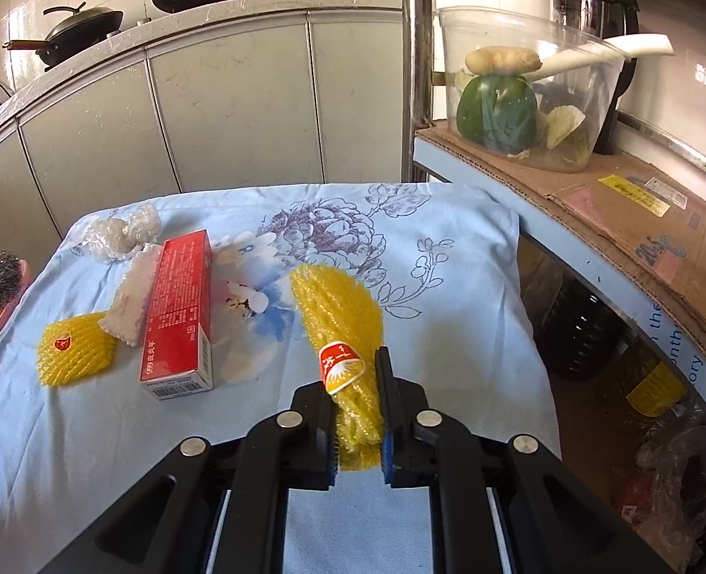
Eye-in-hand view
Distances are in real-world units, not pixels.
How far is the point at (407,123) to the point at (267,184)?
53 cm.
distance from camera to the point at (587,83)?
20 cm.
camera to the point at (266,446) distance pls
7 cm.
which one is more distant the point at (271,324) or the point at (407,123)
The point at (407,123).
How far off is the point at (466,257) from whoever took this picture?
22 cm.
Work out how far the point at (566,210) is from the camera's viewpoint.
22 cm.
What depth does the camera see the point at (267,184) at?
81 cm.
